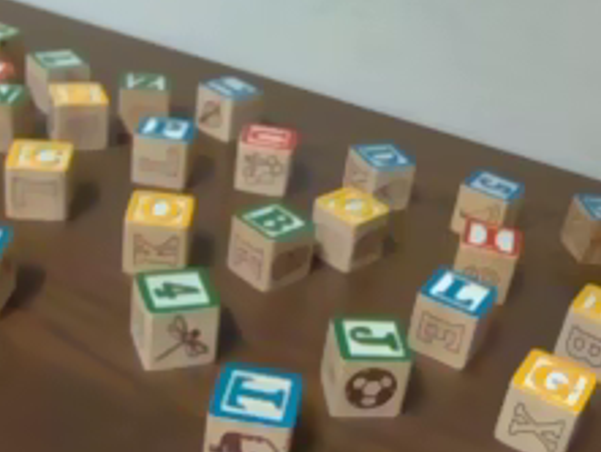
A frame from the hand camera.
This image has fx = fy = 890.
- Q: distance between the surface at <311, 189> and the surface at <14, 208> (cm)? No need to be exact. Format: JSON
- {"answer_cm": 17}
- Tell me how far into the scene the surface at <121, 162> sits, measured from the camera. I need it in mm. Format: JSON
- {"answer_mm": 529}
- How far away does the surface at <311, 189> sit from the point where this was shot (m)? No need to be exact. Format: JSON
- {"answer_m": 0.54}
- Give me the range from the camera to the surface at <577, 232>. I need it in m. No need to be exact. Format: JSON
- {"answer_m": 0.51}
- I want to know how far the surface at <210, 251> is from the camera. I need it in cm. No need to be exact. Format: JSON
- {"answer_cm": 46}
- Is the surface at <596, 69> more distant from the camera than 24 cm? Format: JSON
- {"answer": true}
